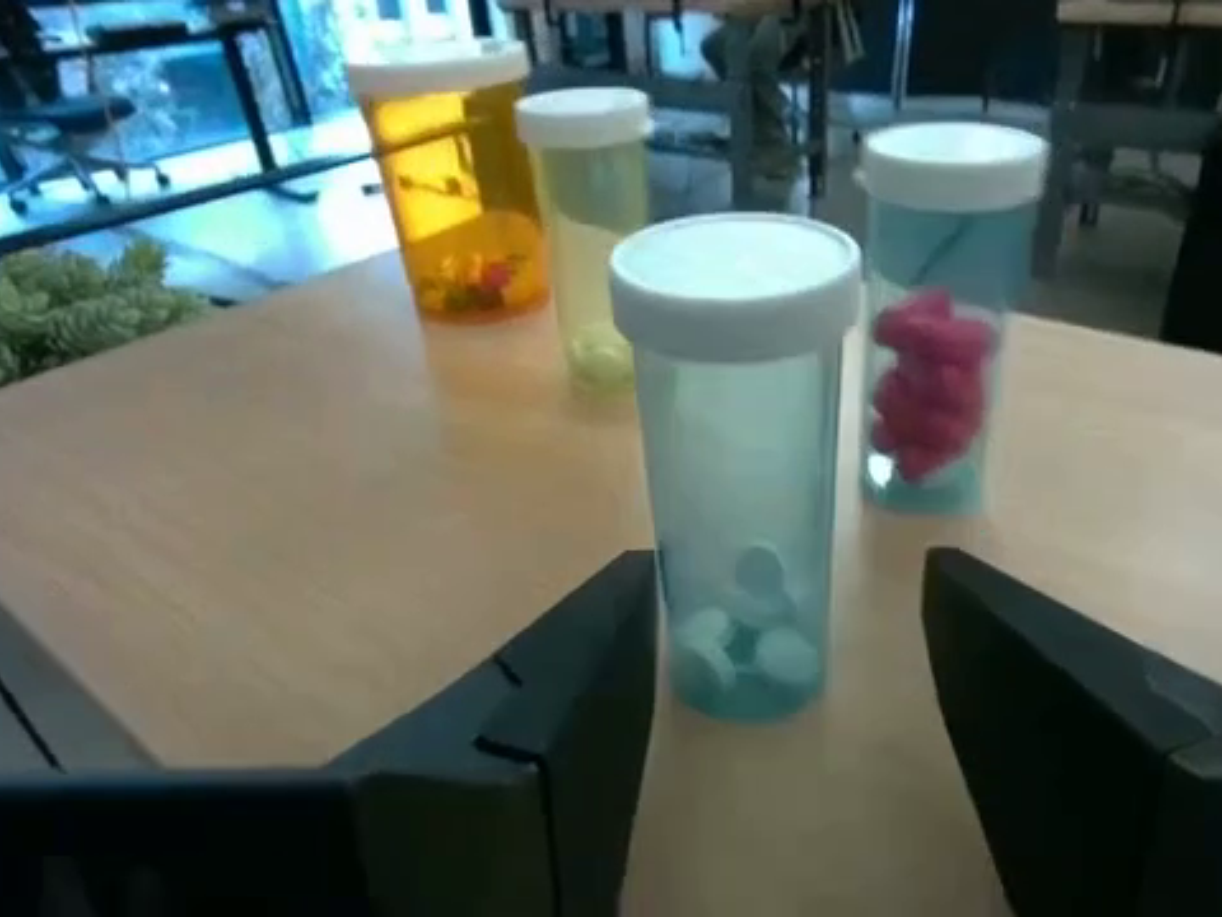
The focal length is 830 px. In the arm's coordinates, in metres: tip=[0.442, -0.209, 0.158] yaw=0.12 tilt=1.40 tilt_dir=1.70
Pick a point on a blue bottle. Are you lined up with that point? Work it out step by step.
Blue bottle: pixel (731, 281)
Where the gripper would land if it went straight down: (812, 597)
Error right in the image ≈ -0.008 m
Error up in the image ≈ -0.007 m (as if seen from straight overhead; perspective puts the point's pixel above the landing spot)
Image right, in the arm's axes = (cos(yaw), sin(yaw)) = (cos(0.12), sin(0.12)) = (0.993, 0.120)
Image up, in the arm's axes = (-sin(yaw), cos(yaw)) = (-0.120, 0.993)
Move = error right * image right + error up * image up = -0.008 * (0.993, 0.120) + (-0.007) * (-0.120, 0.993) = (-0.007, -0.008) m
Target = tip + move = (0.442, -0.209) + (-0.007, -0.008) = (0.435, -0.217) m
Distance to move = sqrt((-0.007)^2 + (-0.008)^2) = 0.011 m
Lined up (within 0.02 m)? 0.011 < 0.02, so yes
